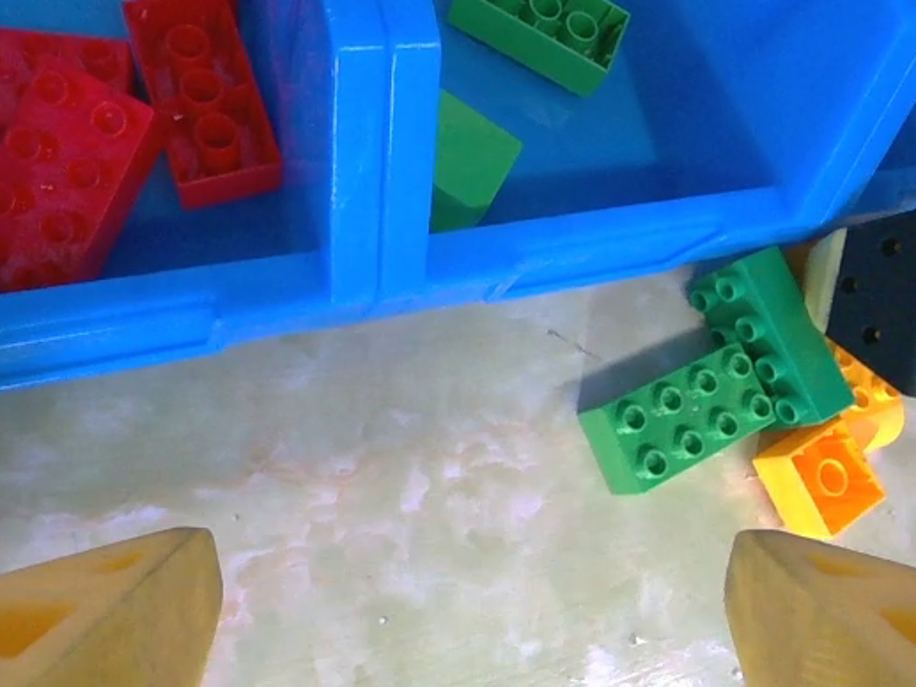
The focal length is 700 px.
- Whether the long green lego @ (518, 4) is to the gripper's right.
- yes
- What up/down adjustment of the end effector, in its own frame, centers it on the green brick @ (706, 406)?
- Move 7.7 cm down.
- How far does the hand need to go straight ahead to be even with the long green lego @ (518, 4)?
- Around 21.3 cm to go.
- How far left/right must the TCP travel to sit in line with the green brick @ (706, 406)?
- Probably 8.1 cm right.
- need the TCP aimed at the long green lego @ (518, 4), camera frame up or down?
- Up.
